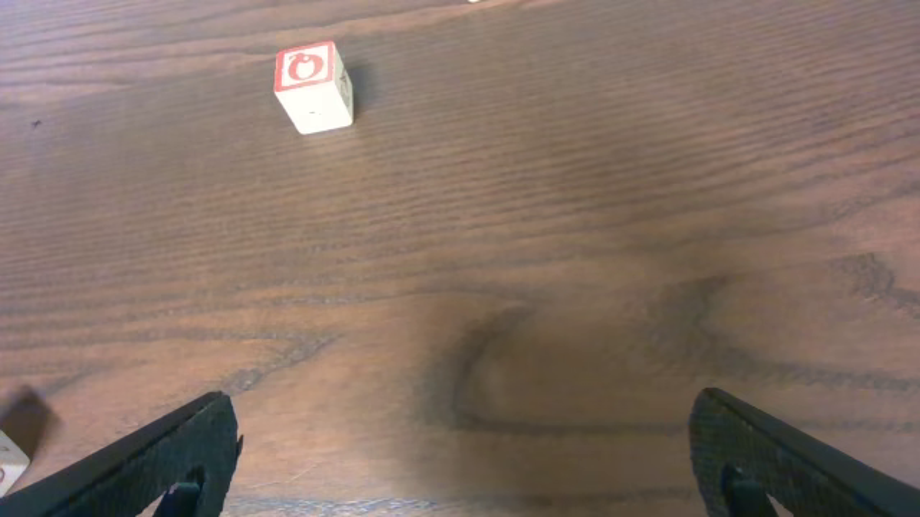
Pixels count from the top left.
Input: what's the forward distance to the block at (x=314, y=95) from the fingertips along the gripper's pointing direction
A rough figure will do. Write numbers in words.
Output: Seventeen centimetres.
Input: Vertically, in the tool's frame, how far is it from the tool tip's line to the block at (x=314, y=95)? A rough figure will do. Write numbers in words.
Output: Five centimetres up.
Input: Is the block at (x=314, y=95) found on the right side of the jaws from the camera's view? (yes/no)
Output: No.
